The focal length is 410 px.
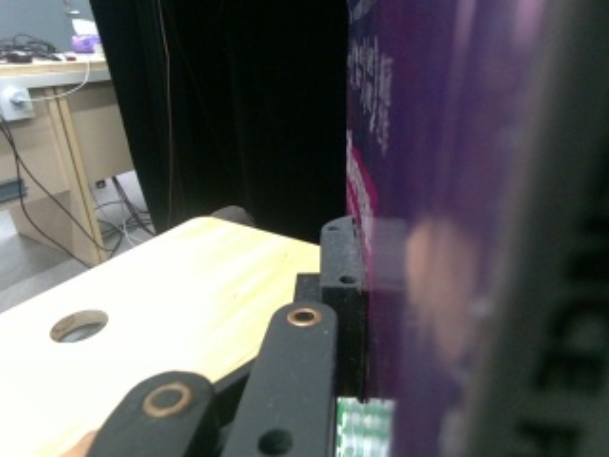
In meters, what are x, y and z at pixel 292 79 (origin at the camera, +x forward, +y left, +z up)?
(1.392, 0.039, 0.503)

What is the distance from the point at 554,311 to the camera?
40 millimetres

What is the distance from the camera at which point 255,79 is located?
58.07 inches

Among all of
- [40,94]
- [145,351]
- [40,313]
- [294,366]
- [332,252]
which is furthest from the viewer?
[40,94]

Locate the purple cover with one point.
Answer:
[440,237]

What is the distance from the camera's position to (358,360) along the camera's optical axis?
9.5cm

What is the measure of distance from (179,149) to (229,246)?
1.02m

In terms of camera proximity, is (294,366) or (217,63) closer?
(294,366)

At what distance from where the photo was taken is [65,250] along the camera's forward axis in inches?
68.55

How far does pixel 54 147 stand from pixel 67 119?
10.7 cm

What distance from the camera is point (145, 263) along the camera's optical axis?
51.1 centimetres

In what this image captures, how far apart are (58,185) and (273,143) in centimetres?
76.4

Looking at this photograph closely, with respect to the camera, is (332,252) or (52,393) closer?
(332,252)

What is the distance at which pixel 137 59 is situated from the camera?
133.1 centimetres

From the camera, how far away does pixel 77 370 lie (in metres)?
0.36

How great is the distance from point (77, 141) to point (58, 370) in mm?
1355

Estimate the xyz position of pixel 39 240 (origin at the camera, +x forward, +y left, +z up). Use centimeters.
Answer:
(186.4, 115.3, -5.3)

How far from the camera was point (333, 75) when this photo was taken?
1.29 metres
